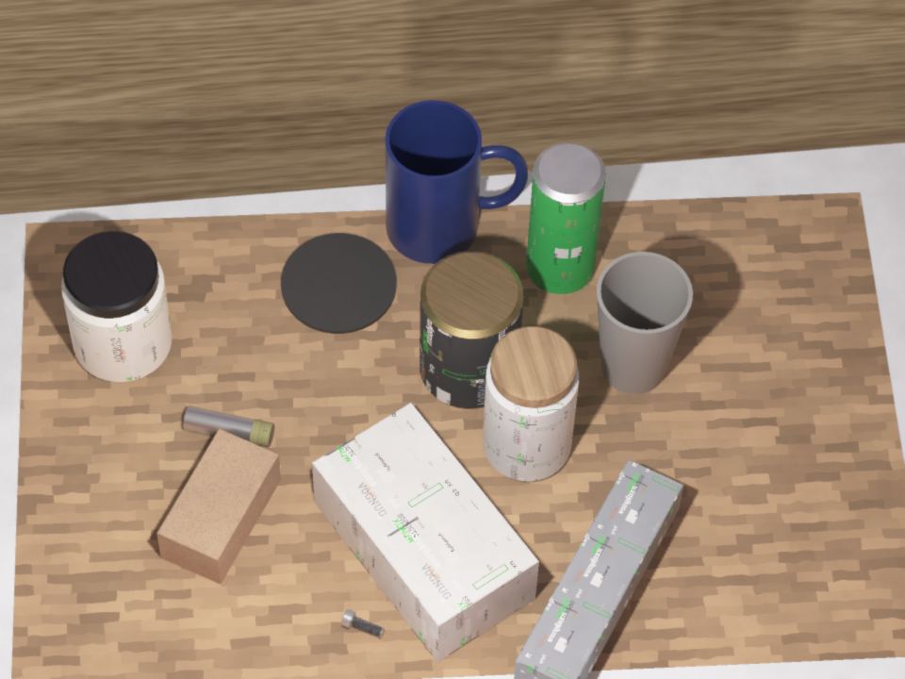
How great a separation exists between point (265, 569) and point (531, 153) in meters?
1.049

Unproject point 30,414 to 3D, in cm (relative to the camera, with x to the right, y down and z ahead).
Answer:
(-31.3, 5.6, 196.6)

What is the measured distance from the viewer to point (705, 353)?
200.3 centimetres

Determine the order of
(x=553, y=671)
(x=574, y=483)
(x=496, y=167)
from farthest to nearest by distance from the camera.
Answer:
(x=496, y=167), (x=574, y=483), (x=553, y=671)

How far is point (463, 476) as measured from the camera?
187.5 centimetres

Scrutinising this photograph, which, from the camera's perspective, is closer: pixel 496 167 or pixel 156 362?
pixel 156 362

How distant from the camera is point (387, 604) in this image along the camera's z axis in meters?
1.891

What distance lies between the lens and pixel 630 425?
1.970 meters

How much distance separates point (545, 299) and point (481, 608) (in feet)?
0.949

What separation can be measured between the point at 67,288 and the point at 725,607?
524 millimetres

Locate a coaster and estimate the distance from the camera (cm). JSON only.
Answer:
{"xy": [338, 283], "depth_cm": 202.5}

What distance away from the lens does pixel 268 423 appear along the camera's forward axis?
76.61 inches

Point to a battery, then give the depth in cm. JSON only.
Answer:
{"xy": [229, 424], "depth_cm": 194.4}

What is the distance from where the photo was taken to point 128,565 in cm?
190.4

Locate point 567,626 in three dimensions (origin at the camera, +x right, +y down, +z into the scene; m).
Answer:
(0.080, 0.199, 1.842)

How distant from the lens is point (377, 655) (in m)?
1.871

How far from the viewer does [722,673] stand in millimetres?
1869

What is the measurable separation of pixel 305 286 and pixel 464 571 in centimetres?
29.9

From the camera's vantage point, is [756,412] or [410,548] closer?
[410,548]
